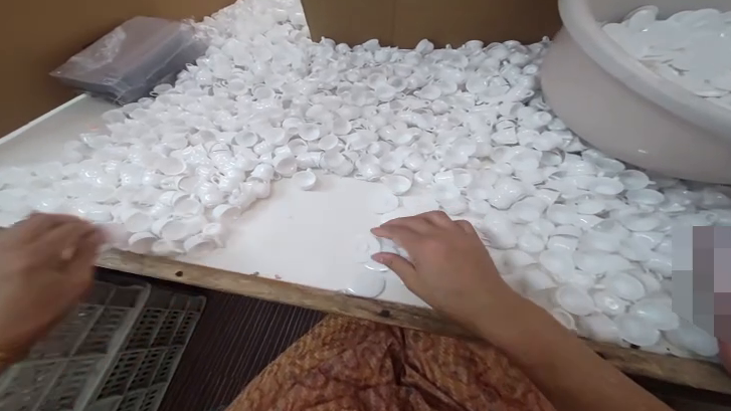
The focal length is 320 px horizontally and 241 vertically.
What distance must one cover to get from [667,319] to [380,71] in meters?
0.428

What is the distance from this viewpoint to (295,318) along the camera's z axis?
822 mm

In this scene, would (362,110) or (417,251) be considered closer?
(417,251)

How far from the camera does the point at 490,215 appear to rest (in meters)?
0.339

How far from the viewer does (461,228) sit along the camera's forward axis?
0.316 metres

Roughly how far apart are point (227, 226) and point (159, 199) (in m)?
0.082

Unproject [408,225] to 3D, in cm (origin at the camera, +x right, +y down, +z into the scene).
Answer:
(4.1, 2.4, 33.0)

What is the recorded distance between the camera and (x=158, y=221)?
31.1cm

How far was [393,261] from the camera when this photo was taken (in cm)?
32.6

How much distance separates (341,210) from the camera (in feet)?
1.154

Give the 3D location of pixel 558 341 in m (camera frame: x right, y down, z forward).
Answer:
(0.127, 0.117, 0.250)

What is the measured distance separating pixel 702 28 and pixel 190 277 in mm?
598

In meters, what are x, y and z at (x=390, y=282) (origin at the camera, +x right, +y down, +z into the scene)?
(0.021, 0.091, 0.318)

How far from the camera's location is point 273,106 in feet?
1.192

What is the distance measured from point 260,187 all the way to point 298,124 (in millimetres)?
108

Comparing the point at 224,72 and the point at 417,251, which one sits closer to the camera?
the point at 417,251

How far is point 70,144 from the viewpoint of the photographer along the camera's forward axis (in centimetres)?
33.7

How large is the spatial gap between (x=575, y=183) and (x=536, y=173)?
36mm

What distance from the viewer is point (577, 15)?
0.239m

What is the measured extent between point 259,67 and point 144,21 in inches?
7.82
